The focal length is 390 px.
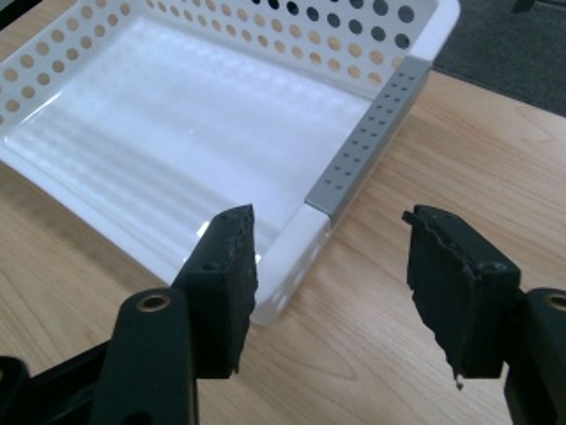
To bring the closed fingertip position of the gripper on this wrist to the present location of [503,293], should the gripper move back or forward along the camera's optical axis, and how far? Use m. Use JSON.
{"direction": "back", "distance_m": 0.044}

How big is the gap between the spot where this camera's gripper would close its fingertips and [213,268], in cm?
4.7

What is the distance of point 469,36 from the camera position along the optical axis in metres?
1.170

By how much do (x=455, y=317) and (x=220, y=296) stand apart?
0.153ft

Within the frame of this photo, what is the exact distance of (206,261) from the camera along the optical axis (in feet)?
0.249

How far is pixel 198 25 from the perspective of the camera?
291mm

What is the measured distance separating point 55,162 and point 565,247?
0.305 meters

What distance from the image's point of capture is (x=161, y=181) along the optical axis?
9.44 inches

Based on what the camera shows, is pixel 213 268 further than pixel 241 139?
No

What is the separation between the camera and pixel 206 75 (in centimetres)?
27.7

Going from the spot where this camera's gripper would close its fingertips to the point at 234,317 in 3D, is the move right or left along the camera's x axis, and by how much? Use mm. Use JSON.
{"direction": "left", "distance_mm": 24}

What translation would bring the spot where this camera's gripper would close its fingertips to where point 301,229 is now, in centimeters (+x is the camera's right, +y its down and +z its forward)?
(-0.7, 0.0, 3.5)

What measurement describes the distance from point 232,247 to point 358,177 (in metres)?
0.085

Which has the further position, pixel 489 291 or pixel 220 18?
pixel 220 18

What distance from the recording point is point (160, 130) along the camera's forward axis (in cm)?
26.0

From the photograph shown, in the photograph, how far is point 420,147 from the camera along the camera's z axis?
0.219 metres

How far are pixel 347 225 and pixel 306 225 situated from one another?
6.3 cm

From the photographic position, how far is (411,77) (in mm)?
165

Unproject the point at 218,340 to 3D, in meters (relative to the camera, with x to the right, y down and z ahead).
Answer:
(-0.012, 0.025, 0.075)

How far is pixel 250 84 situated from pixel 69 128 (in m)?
0.131

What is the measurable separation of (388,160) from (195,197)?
0.376ft

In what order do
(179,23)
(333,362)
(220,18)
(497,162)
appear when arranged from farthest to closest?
(179,23)
(220,18)
(497,162)
(333,362)

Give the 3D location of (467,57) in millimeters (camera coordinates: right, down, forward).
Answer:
(563, -472, 1138)

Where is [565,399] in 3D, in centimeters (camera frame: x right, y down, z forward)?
(3.8, 2.5, 4.9)

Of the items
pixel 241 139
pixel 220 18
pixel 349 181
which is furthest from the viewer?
pixel 220 18

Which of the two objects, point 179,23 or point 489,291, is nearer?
point 489,291

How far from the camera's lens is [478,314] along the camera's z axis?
0.229 feet
